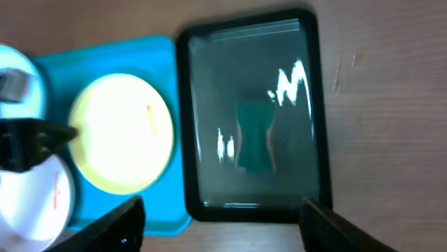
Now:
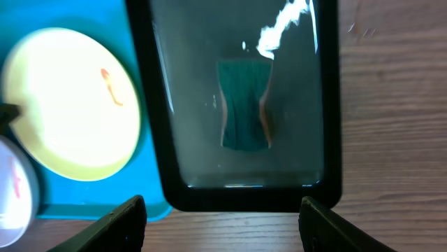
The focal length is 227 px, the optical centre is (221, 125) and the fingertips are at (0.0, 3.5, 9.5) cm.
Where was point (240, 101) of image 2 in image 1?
[253, 131]
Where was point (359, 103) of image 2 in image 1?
[344, 141]
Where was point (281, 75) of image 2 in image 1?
[282, 115]
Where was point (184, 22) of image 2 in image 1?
[213, 73]
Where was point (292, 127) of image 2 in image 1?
[292, 155]
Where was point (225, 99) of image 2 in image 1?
[241, 129]
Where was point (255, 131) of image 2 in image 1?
[263, 155]
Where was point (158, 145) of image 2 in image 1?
[186, 164]
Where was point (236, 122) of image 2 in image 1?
[248, 147]
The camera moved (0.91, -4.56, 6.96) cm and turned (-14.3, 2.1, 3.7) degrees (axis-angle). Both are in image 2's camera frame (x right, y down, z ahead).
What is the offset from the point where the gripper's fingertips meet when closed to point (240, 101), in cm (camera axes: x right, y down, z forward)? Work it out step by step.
Same point in image 1: (253, 131)
Lens distortion: small
With the camera's turn undone = (253, 131) rotated by (14.3, -2.1, -3.7) degrees = (244, 72)
Shift in y = 72 - 101 = -29 px
Pixels from centre = 72 - 125 = -53 px
Depth = (focal length · move down - pixels from centre · move ahead) / shift = (227 · (-4.56) - (-53) · 6.96) / (-29) = (-1035.12 - (-368.88)) / (-29) = -666.24 / (-29) = 23.0 cm
Right of the camera = (x - centre x) · depth / focal length = (240 - 221) · 23.0 / 227 = 1.9 cm
Down from the camera = (y - centre y) · depth / focal length = (101 - 125) · 23.0 / 227 = -2.4 cm
From the fingertips = (right, down, depth) - fingertips = (1.9, -2.4, 23.0) - (0.0, 3.5, 9.5) = (1.9, -5.9, 13.5) cm
Between the fingers? no
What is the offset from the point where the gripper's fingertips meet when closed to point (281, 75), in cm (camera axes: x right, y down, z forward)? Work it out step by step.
Same point in image 1: (282, 115)
Lens distortion: small
With the camera's turn undone = (282, 115) rotated by (14.3, -2.1, -3.7) degrees = (273, 53)
Shift in y = 53 - 75 = -22 px
Pixels from centre = 53 - 125 = -72 px
Depth = (focal length · move down - pixels from centre · move ahead) / shift = (227 · (-4.56) - (-72) · 6.96) / (-22) = (-1035.12 - (-501.12)) / (-22) = -534 / (-22) = 24.3 cm
Right of the camera = (x - centre x) · depth / focal length = (281 - 221) · 24.3 / 227 = 6.4 cm
Down from the camera = (y - centre y) · depth / focal length = (75 - 125) · 24.3 / 227 = -5.4 cm
From the fingertips = (right, down, depth) - fingertips = (6.4, -5.4, 24.3) - (0.0, 3.5, 9.5) = (6.4, -8.9, 14.8) cm
Between the fingers? no
